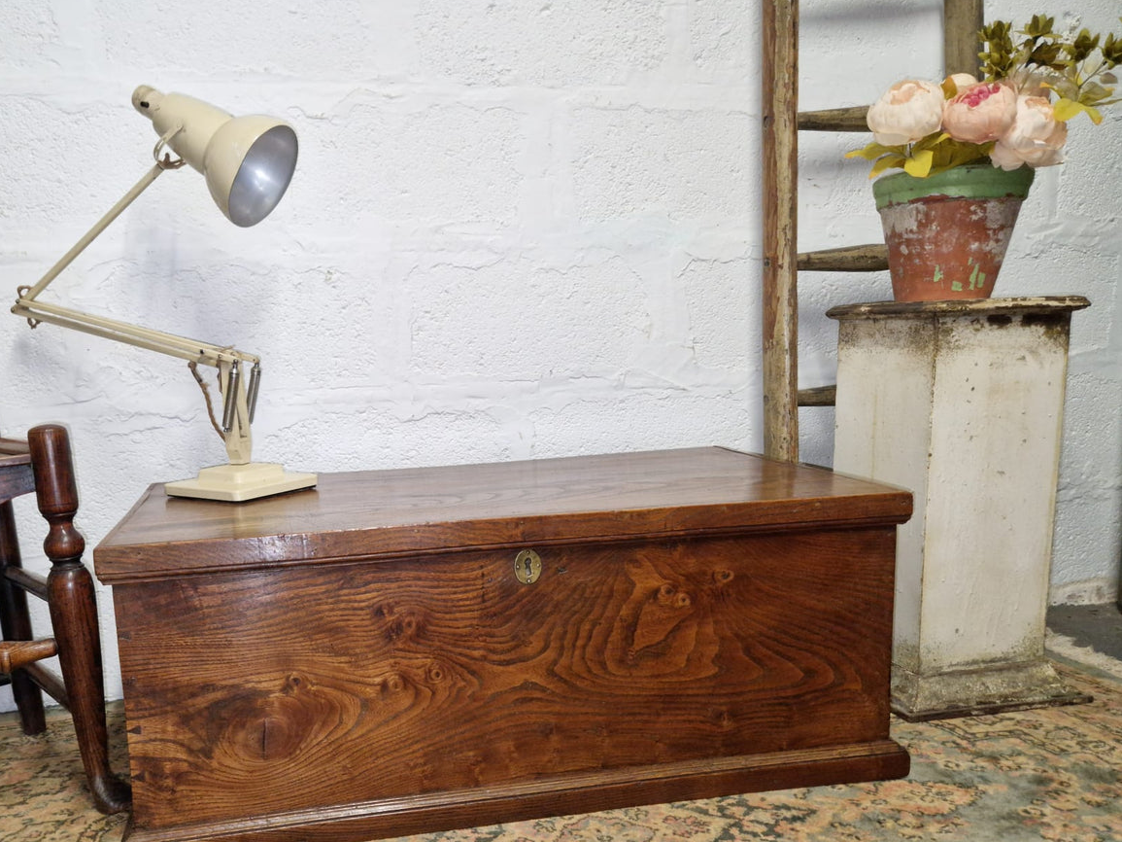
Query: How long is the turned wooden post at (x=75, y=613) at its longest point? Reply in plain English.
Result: End to end, the turned wooden post at (x=75, y=613) spans about 0.46 metres.
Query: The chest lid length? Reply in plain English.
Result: Based on the photo, the length of the chest lid is estimated at 0.95 metres.
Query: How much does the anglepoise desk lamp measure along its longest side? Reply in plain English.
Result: In real life, the anglepoise desk lamp is about 0.48 metres long.
